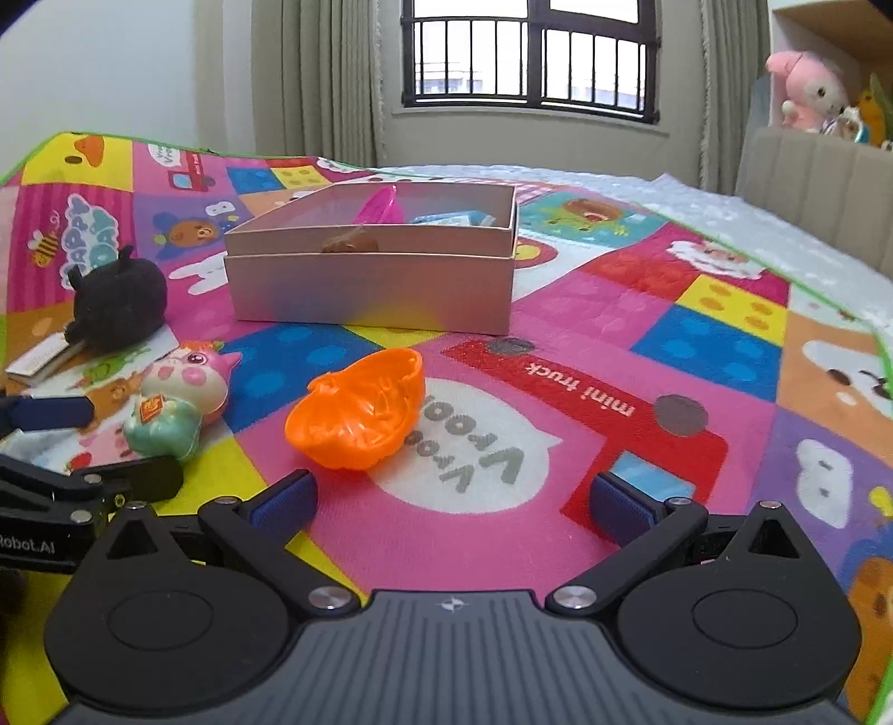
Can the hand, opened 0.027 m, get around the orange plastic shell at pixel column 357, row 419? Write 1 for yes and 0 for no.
0
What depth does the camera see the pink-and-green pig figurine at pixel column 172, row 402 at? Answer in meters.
roughly 0.147 m
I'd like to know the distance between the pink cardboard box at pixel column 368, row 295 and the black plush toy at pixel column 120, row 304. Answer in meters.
roughly 0.187 m
